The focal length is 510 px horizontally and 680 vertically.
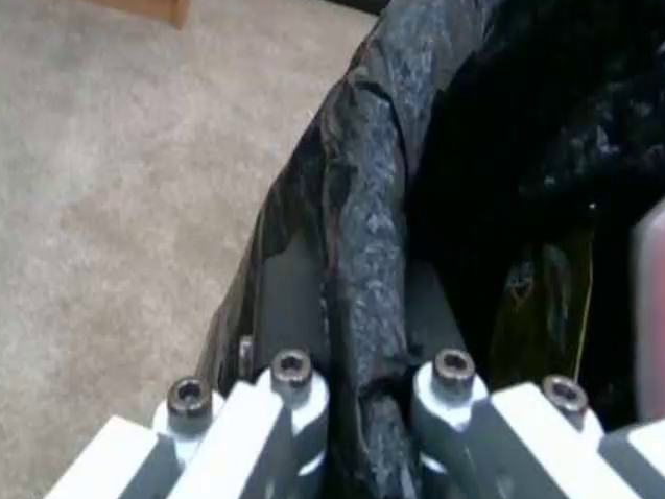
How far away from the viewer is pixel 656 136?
0.188 m

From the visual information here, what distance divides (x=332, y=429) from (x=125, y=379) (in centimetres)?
46.3

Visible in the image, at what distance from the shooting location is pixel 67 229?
59.3 centimetres

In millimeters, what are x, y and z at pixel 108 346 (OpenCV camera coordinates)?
(-234, 76, 516)

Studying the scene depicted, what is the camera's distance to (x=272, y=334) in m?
0.097

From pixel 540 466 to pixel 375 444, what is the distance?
0.026m

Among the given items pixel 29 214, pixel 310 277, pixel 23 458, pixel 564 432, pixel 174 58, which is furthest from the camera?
pixel 174 58

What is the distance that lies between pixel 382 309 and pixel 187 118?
2.542 ft

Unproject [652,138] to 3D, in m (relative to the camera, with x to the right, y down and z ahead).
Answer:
(0.113, -0.030, 0.189)

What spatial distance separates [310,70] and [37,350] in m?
0.714

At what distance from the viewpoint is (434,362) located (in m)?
0.092

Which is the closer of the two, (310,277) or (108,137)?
(310,277)

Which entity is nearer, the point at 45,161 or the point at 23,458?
the point at 23,458

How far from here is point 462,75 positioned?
14.1cm

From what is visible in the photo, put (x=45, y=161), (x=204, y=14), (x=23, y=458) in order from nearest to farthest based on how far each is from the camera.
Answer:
(x=23, y=458) < (x=45, y=161) < (x=204, y=14)

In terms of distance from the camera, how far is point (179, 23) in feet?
3.248

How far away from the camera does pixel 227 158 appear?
78.2 centimetres

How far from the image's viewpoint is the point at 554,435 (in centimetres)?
7.4

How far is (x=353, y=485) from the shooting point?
87 millimetres

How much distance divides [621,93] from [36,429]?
0.477 metres

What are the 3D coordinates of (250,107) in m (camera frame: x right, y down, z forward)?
(-0.146, -0.189, 0.896)

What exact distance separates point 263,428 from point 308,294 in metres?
0.030

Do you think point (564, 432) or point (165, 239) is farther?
point (165, 239)
